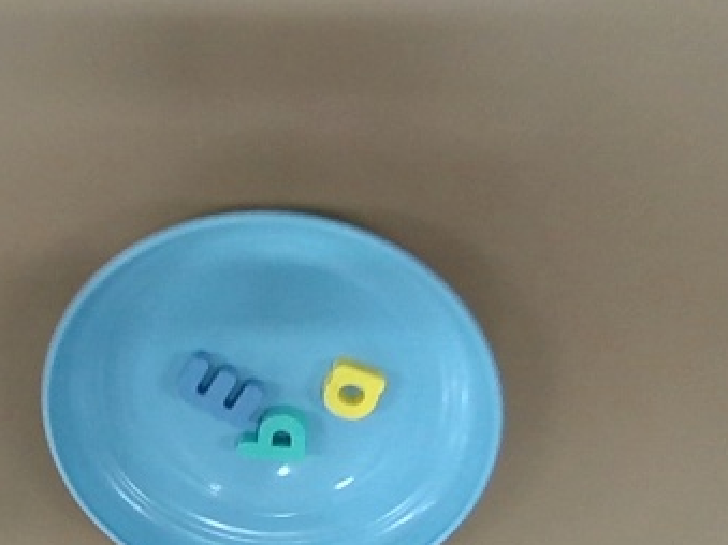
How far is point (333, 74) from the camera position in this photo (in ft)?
1.072

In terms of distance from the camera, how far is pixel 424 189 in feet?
1.143

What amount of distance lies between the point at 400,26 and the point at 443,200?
73 millimetres

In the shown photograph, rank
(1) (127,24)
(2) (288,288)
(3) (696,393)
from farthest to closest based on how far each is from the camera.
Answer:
(3) (696,393), (2) (288,288), (1) (127,24)

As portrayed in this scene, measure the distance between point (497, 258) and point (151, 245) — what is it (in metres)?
0.145

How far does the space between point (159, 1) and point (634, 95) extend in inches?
7.37

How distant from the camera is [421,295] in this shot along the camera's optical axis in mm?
352

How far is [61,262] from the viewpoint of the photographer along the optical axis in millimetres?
351

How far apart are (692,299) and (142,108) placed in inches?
9.63

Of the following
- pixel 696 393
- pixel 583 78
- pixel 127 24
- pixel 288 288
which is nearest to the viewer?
pixel 127 24

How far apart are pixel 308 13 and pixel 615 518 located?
0.916 ft

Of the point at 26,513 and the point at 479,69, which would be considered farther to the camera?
the point at 26,513

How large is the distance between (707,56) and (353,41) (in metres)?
0.134

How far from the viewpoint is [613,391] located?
1.288 feet

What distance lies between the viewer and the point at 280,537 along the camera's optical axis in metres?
0.403

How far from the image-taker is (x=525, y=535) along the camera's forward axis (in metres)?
0.424

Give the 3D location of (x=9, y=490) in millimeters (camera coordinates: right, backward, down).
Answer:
(-178, -398, 110)

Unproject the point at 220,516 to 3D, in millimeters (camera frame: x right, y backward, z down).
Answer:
(-70, -397, 118)

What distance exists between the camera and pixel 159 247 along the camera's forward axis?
1.097 ft

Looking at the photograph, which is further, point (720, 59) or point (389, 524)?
point (389, 524)

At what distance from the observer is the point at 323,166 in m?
0.342

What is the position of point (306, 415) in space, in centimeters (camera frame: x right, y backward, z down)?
(-2.7, -38.2, 6.5)

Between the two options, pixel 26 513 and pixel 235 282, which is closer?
pixel 235 282
